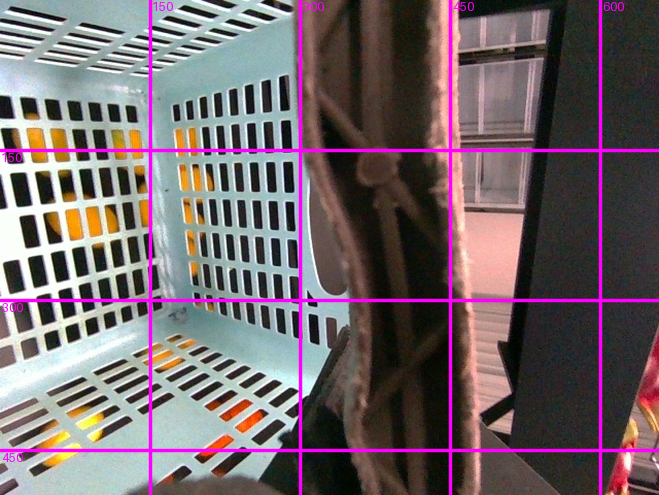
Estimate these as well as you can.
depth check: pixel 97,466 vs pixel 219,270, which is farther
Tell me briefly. Comparing pixel 97,466 with pixel 219,270, the object at greater depth is pixel 219,270.
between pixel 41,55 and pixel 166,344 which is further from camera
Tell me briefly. Of the two, pixel 41,55 and pixel 166,344, the farther is pixel 166,344.
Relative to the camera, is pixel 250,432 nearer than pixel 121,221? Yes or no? yes
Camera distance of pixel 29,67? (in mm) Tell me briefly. The distance from the camera to pixel 29,67 is 260 mm.
